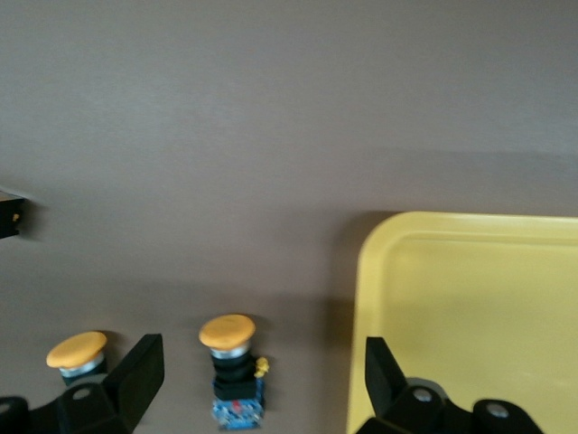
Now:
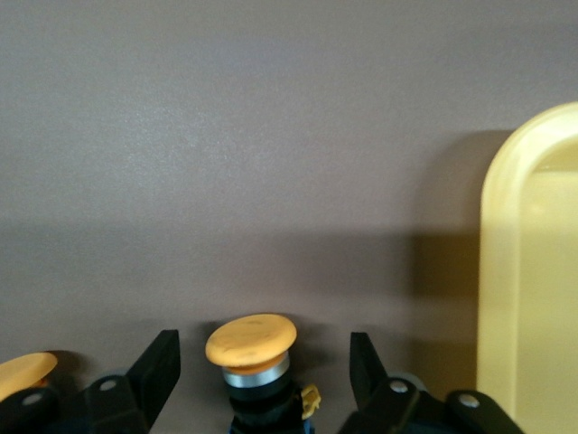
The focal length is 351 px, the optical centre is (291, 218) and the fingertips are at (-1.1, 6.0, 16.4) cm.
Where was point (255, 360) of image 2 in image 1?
[228, 344]
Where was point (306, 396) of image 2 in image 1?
[258, 363]
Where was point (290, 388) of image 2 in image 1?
[249, 359]
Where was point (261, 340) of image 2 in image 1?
[233, 332]
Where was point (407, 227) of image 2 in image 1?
[323, 283]
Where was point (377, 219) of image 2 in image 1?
[304, 272]
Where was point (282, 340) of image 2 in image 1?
[245, 333]
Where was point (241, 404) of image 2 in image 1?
[220, 368]
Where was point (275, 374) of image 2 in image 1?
[240, 352]
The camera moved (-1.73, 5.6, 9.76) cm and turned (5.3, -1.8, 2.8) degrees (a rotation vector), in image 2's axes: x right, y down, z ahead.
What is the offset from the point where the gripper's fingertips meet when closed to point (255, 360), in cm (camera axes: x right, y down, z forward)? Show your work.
Same point in image 1: (228, 344)
Lens distortion: small
Corrected for the turn = (228, 344) rotated by (-5.3, 1.8, -2.8) degrees = (244, 384)
Disparity in y = 384 - 360 = 24 px
Pixels from centre = 384 - 218 = 166 px
Depth = (focal length · move down - pixels from centre · move ahead) / disparity = (351 · 5.6 - 166 · 9.76) / 24 = (1965.6 - 1620.16) / 24 = 345.44 / 24 = 14.4 cm
Right of the camera = (x - centre x) · depth / focal length = (255 - 291) · 14.4 / 351 = -1.5 cm
Down from the camera = (y - centre y) · depth / focal length = (360 - 218) · 14.4 / 351 = 5.8 cm
From the fingertips = (right, down, depth) - fingertips = (-1.5, 5.8, 14.4) - (-1.1, 6.0, 16.4) = (-0.4, -0.2, -2.0) cm
Between the fingers? yes
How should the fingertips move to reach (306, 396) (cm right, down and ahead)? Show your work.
Same point in image 1: (258, 363)
Lens distortion: small
Corrected for the turn = (258, 363) rotated by (-5.3, 1.8, -2.8) degrees = (276, 404)
Disparity in x = 276 - 306 = -30 px
Pixels from centre = 276 - 291 = -15 px
Depth = (focal length · move right - pixels from centre · move ahead) / disparity = (351 · (-1.73) - (-15) · 9.76) / (-30) = (-607.23 - (-146.4)) / (-30) = -460.83 / (-30) = 15.4 cm
Right of the camera = (x - centre x) · depth / focal length = (306 - 291) · 15.4 / 351 = 0.7 cm
Down from the camera = (y - centre y) · depth / focal length = (396 - 218) · 15.4 / 351 = 7.8 cm
From the fingertips = (right, down, depth) - fingertips = (0.7, 7.8, 15.4) - (-1.1, 6.0, 16.4) = (1.8, 1.8, -1.0) cm
Between the fingers? no
